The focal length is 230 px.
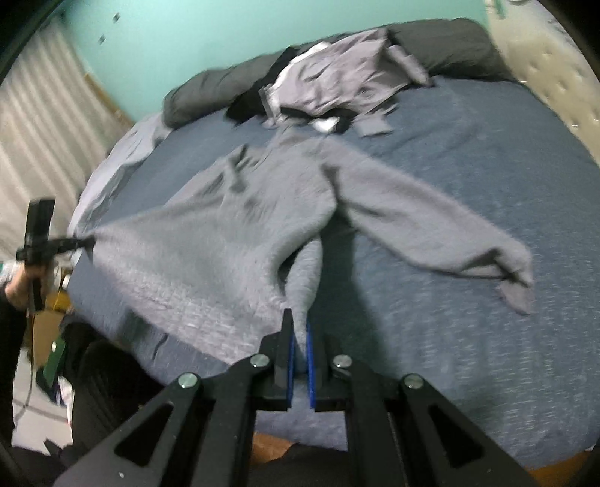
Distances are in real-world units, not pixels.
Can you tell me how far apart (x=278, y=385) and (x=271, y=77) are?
0.868m

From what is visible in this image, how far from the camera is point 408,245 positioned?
29.6 cm

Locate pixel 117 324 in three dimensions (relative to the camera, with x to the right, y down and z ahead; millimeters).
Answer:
(-441, 171, 404)

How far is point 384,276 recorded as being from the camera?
290 mm

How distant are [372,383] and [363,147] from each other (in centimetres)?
49.8

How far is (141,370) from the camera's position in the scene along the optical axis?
0.352 m

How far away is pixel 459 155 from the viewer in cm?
35.7

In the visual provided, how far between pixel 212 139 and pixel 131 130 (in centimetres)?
112.2

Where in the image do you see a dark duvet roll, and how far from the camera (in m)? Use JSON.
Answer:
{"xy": [210, 94], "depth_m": 0.886}

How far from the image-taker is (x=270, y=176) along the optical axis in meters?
0.462

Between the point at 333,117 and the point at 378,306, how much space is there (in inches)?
20.56

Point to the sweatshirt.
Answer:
[233,240]

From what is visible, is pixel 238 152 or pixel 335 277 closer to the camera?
pixel 335 277

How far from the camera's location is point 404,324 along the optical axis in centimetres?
24.3

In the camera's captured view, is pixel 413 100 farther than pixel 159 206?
No

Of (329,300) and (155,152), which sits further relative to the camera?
(155,152)

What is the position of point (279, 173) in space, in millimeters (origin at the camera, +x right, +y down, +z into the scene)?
(-41, -168, 450)

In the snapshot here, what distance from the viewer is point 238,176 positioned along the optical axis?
20.20 inches

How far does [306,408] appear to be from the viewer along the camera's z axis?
224 millimetres
